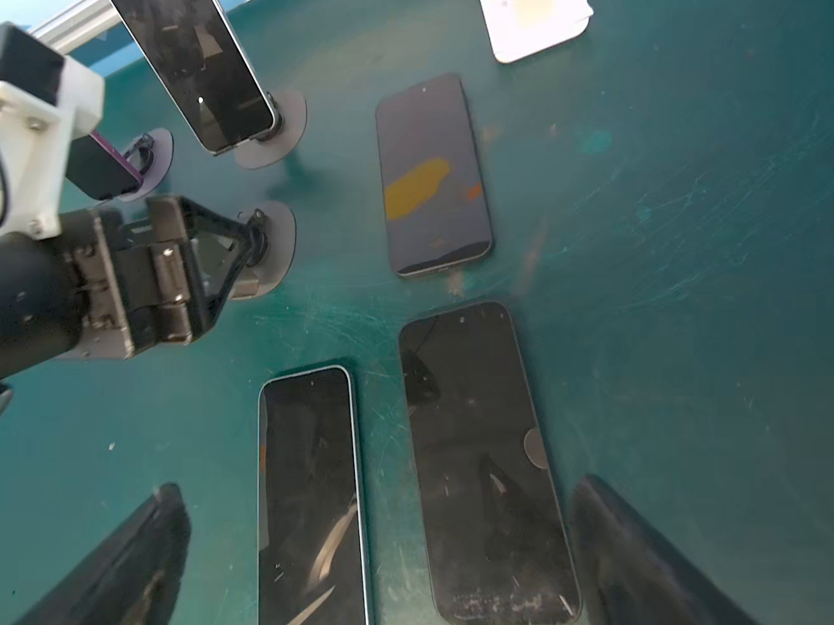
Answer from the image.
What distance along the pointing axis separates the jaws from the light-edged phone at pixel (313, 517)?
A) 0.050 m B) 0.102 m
B
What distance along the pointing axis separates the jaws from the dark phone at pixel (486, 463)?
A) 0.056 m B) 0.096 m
B
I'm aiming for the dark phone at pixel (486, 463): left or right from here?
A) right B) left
A
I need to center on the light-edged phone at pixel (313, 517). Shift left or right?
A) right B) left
B
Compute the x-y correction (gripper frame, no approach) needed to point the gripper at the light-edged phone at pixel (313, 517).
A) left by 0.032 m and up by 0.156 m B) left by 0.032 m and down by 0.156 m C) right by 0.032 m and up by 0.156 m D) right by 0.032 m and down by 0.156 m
B
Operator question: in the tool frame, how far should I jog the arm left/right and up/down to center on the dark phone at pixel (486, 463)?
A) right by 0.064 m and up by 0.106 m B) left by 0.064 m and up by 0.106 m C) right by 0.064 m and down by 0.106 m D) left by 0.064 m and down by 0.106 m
C
